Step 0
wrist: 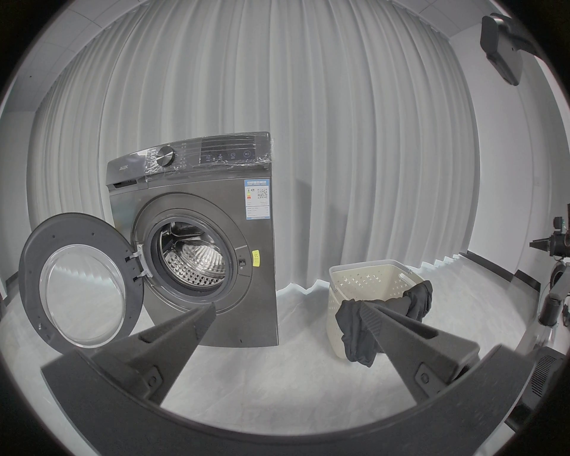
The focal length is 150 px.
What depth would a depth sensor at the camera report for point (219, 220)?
431 millimeters

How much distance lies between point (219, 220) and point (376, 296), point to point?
846 millimeters

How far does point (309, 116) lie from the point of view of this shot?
717 millimeters

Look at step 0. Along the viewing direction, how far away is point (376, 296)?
720 millimeters

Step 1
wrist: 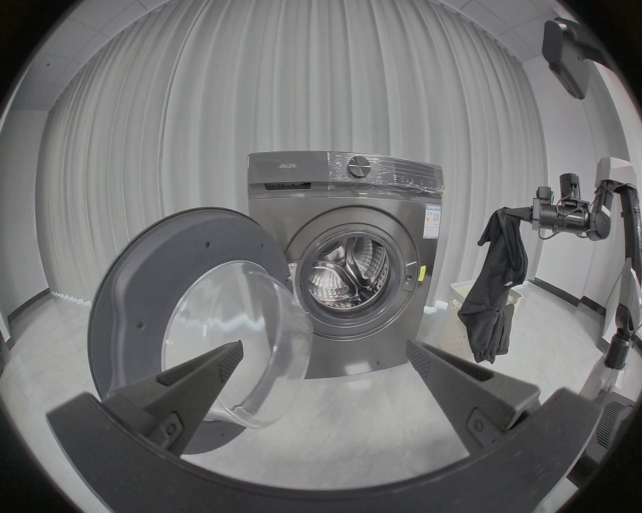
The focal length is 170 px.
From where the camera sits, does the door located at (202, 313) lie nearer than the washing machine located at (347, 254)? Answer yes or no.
yes

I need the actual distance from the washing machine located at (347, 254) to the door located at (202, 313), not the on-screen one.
691 millimeters

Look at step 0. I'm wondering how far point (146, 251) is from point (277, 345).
672 millimeters

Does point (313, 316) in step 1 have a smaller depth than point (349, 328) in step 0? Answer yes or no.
no

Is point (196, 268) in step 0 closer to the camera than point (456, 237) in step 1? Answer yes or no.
yes

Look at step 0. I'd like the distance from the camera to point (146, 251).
433 millimeters

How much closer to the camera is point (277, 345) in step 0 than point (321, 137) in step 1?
211 millimeters

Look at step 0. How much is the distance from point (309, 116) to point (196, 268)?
982 millimeters

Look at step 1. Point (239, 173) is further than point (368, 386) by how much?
163 millimeters

